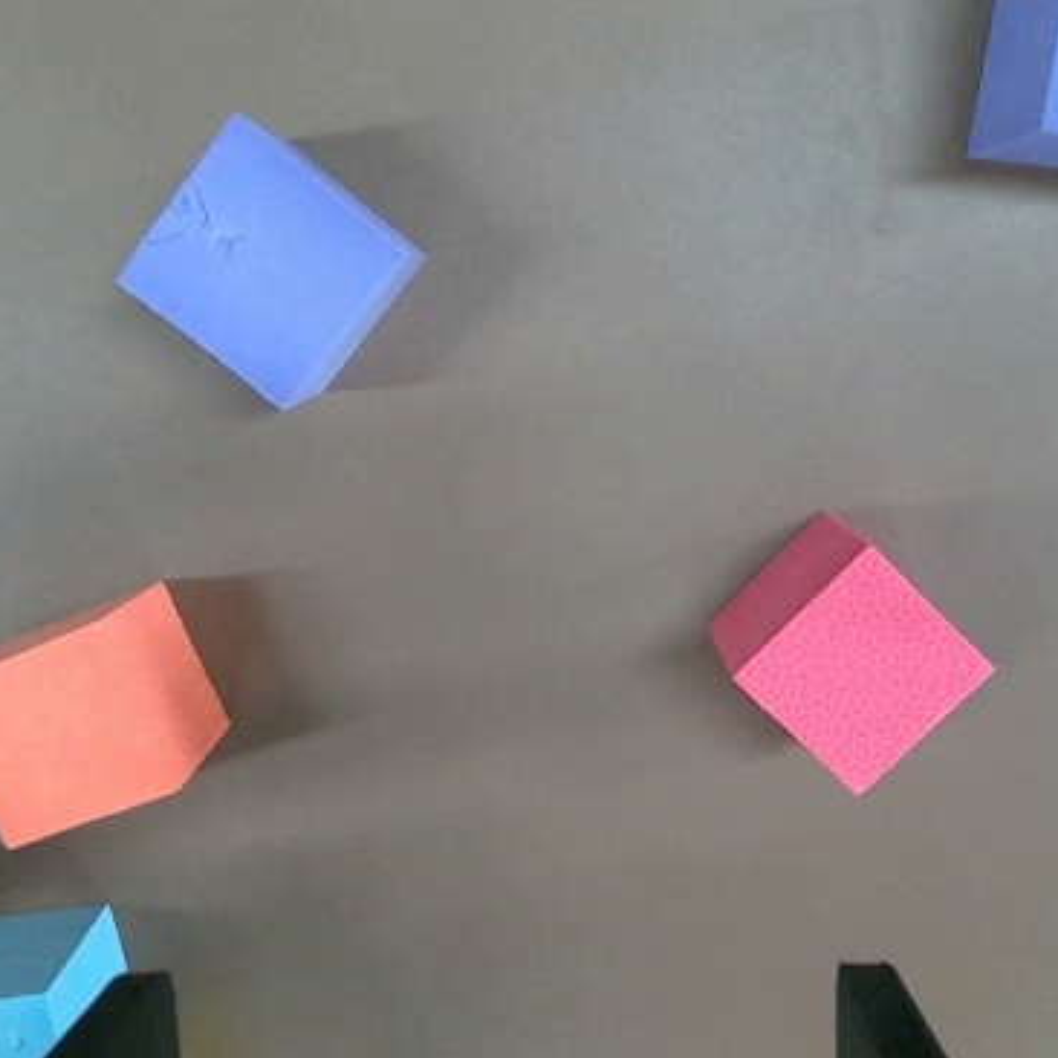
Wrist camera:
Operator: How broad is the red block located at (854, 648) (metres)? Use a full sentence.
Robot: For the red block located at (854, 648), the width is 0.081 m.
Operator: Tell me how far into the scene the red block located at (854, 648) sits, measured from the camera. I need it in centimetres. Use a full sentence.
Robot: The depth of the red block located at (854, 648) is 35.1 cm.
